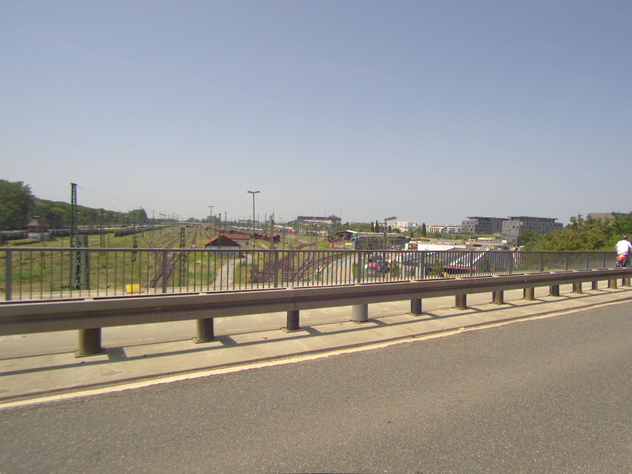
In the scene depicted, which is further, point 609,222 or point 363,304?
point 609,222

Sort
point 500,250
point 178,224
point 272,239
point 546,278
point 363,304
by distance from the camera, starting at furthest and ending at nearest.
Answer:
1. point 272,239
2. point 178,224
3. point 500,250
4. point 546,278
5. point 363,304

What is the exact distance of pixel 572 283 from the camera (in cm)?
1094

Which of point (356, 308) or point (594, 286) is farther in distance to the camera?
point (594, 286)

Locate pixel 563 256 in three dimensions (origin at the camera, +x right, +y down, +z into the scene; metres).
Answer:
(10.79, 0.80, 16.68)

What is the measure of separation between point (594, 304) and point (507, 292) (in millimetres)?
1881

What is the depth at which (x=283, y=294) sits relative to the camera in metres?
5.61

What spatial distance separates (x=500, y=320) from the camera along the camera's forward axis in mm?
7170

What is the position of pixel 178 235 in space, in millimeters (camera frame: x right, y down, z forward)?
(-13950, -148, 39889)

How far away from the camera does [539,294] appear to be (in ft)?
31.9

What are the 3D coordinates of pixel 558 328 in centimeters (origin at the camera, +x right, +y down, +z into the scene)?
(425, 154, 669)

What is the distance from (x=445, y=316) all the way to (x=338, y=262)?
3.24m

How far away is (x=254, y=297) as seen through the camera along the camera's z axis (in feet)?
17.7

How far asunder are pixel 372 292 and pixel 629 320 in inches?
204

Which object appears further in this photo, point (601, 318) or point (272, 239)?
point (272, 239)

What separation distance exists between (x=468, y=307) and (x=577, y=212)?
225 feet

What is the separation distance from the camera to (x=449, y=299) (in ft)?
28.5

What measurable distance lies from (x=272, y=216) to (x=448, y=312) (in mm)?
53824

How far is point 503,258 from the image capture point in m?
13.7

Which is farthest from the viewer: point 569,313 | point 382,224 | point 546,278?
point 382,224

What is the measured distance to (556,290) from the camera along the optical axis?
34.2 ft

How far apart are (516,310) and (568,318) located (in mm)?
968

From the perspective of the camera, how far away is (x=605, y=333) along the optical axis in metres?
6.31
